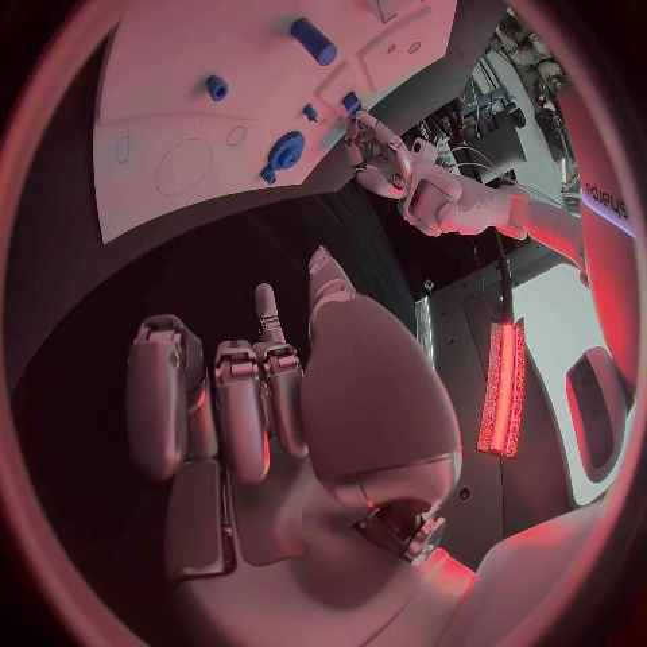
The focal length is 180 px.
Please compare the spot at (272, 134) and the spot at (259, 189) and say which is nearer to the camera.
the spot at (272, 134)
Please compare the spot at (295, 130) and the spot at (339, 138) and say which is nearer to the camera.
the spot at (295, 130)
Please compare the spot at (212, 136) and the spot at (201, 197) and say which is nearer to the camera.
the spot at (212, 136)
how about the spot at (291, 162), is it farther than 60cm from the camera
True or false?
false
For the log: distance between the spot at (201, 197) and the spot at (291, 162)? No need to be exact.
14cm
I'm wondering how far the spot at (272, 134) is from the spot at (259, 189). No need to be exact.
12cm
